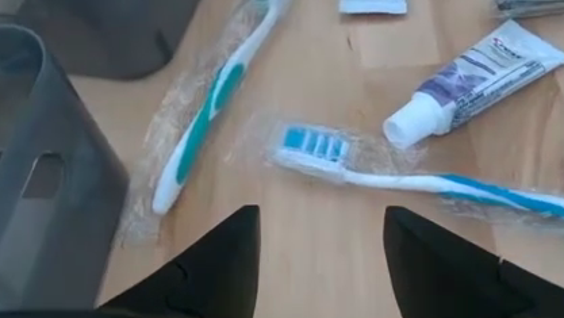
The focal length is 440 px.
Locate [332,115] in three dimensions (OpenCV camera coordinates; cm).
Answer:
(2.5, -2.1, 21.4)

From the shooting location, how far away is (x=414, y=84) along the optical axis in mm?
217

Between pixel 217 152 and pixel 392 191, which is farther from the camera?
pixel 217 152

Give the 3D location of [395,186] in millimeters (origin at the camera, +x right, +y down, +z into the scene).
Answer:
(48, 11, 185)

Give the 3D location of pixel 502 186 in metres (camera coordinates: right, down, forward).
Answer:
(0.094, 0.012, 0.186)

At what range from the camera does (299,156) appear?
0.634 ft

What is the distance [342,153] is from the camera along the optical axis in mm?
192

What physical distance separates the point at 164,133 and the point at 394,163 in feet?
0.370

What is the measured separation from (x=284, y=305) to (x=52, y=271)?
86 mm

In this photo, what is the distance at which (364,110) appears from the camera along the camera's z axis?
0.214 m

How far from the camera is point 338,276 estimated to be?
177 millimetres

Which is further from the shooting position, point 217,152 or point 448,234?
point 217,152

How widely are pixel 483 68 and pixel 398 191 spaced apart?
71mm

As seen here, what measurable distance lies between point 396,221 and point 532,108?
0.476 feet

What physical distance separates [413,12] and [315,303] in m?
0.164

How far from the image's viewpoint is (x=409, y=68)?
22.2cm

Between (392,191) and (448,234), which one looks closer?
(448,234)

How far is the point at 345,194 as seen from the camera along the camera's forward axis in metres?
0.193

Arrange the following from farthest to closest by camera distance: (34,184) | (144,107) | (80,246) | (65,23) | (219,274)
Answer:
(144,107) → (65,23) → (80,246) → (34,184) → (219,274)

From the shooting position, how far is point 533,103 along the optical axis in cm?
20.2

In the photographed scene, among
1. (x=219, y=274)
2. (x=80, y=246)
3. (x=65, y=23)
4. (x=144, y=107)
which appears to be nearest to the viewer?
(x=219, y=274)

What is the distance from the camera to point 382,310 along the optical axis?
0.552 ft

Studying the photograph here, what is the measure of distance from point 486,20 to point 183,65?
0.165 m
